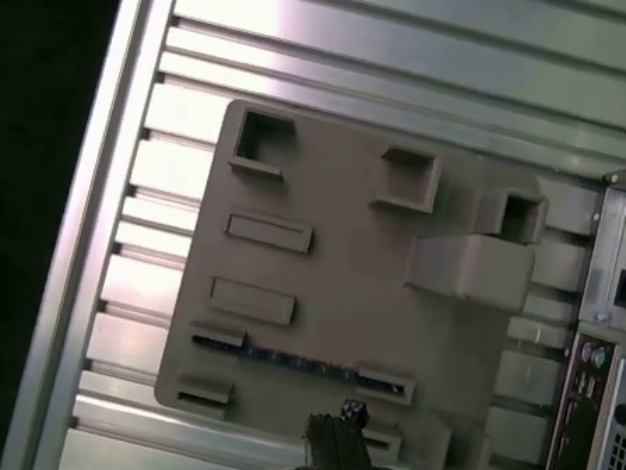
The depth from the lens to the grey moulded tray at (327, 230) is 0.367 m.
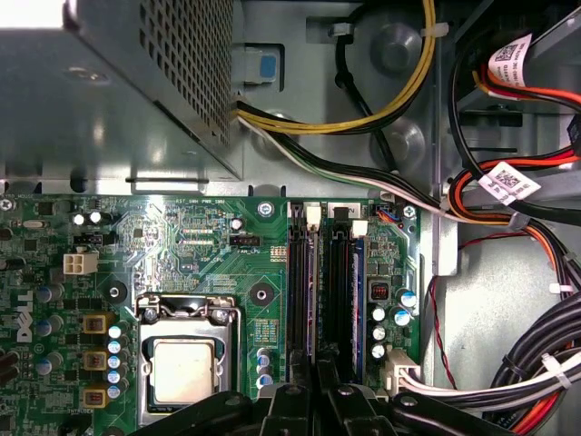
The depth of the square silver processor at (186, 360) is 0.176 m.
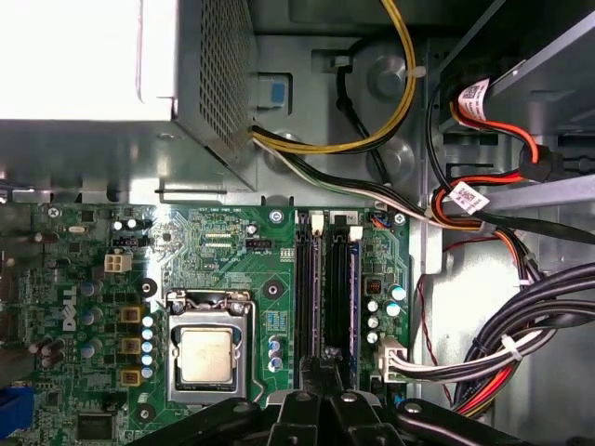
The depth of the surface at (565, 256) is 0.162 m.
